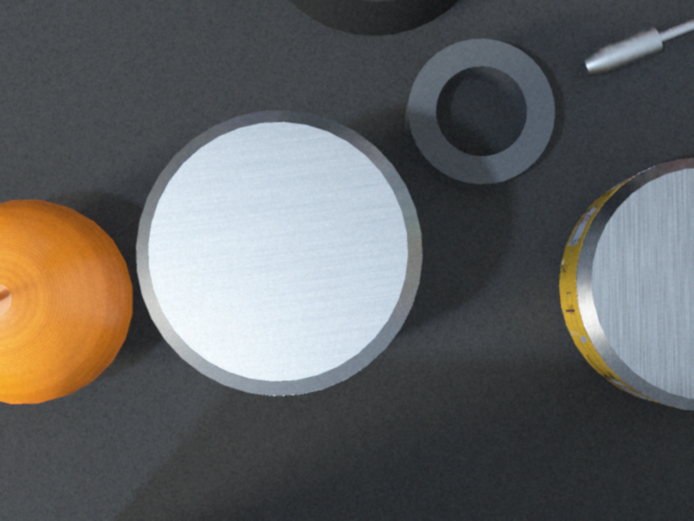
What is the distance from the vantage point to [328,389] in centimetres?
35.6

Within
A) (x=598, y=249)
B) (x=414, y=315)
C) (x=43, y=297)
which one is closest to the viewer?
(x=43, y=297)

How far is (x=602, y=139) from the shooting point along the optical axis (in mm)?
361

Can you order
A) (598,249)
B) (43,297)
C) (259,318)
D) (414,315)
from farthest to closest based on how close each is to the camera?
(414,315) → (598,249) → (43,297) → (259,318)

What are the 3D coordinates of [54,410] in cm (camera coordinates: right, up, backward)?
(-10.6, -5.4, -35.5)

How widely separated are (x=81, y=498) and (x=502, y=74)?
0.704ft

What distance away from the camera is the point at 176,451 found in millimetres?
355

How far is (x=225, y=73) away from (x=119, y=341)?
0.356 feet

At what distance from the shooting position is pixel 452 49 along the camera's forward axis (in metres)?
0.344

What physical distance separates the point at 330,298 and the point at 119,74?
0.161 metres

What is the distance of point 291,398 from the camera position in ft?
1.167

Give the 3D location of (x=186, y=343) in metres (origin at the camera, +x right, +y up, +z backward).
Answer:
(-0.041, -0.021, -0.247)

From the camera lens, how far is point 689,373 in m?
0.321

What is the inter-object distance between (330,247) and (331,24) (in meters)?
0.138

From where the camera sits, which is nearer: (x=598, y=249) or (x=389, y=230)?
(x=389, y=230)

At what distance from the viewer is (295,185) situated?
250 millimetres

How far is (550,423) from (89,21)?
0.225 m

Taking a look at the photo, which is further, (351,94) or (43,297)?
(351,94)

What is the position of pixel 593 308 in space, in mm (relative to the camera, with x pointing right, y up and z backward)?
(82, -16, -323)

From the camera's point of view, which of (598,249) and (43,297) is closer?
(43,297)

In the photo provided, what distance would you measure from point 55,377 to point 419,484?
134 millimetres

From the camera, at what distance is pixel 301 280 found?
0.814ft

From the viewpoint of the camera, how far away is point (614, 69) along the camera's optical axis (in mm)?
356
